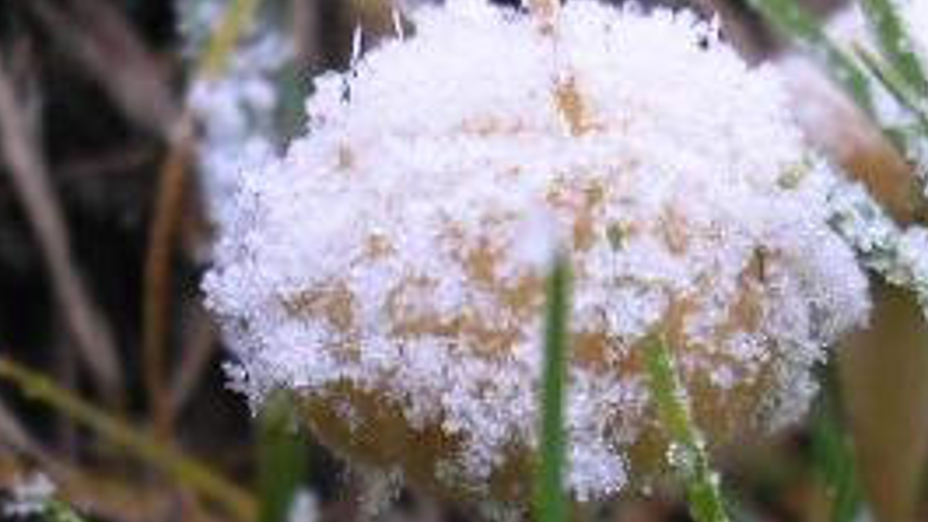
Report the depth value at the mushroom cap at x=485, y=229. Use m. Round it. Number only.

0.09

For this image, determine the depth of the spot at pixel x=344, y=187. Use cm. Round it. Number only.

10

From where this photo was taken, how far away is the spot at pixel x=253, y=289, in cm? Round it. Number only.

10

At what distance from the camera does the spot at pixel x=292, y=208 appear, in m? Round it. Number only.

0.10

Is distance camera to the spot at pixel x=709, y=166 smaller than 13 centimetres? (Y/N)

Y

